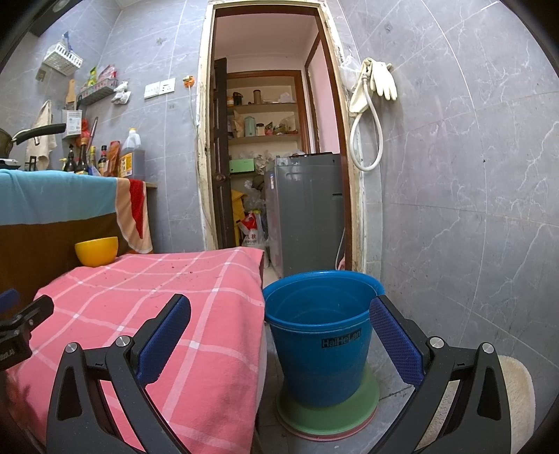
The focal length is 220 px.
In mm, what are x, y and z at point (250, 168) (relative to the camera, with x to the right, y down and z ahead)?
(-258, -614, 1988)

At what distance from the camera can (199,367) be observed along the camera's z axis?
16.6 centimetres

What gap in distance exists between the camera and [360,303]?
0.478m

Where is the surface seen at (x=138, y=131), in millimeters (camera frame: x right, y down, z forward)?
(-678, -499, 806)

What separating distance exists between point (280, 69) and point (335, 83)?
57.53 inches

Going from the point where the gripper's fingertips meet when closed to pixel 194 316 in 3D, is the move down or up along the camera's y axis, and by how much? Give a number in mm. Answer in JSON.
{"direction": "down", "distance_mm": 64}

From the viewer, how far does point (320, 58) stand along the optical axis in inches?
55.36

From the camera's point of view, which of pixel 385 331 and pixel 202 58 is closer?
pixel 385 331

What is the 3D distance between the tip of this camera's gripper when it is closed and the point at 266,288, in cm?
38.8

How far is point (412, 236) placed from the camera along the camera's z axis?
0.752 m

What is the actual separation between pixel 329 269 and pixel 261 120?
171.5 centimetres

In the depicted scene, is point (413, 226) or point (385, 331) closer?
point (385, 331)

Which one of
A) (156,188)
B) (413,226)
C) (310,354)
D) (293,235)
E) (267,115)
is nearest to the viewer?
(310,354)

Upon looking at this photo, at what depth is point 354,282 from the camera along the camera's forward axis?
500 mm

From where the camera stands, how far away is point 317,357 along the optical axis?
0.341m

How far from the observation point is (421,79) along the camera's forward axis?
49.1cm

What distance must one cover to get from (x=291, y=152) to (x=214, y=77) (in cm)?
114.2

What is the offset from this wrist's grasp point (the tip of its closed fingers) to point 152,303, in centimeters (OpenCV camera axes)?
(-17.2, 6.0, 11.8)

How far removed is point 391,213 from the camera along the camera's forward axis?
901mm

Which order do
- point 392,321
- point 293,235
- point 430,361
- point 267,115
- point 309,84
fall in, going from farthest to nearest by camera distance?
1. point 267,115
2. point 309,84
3. point 293,235
4. point 392,321
5. point 430,361

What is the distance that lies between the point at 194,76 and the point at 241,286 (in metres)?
1.045

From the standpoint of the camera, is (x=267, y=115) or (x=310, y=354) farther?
(x=267, y=115)

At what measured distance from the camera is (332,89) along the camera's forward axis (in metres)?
0.984

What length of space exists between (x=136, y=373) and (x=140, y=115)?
3.804 feet

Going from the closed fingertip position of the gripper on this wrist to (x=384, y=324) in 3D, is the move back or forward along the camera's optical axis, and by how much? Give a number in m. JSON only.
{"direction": "back", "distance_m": 0.043}

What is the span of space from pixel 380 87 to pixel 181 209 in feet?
3.277

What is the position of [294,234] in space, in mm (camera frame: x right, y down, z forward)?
(108, 12, 1355)
